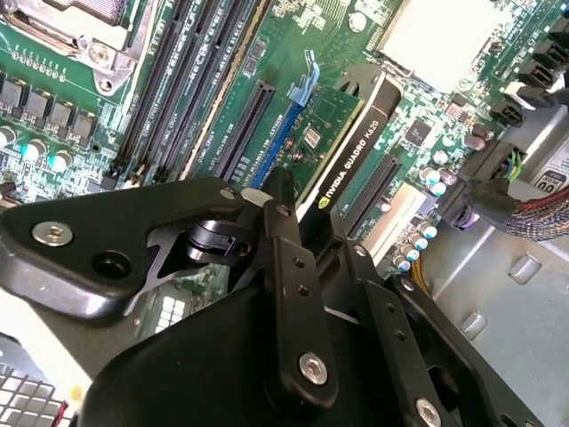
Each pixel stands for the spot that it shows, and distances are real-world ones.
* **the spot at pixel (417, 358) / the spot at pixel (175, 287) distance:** 167 mm
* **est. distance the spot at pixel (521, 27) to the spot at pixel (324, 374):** 203 mm
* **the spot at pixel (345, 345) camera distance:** 81 mm
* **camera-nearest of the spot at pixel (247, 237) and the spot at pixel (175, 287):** the spot at pixel (247, 237)
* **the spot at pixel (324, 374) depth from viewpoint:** 64 mm
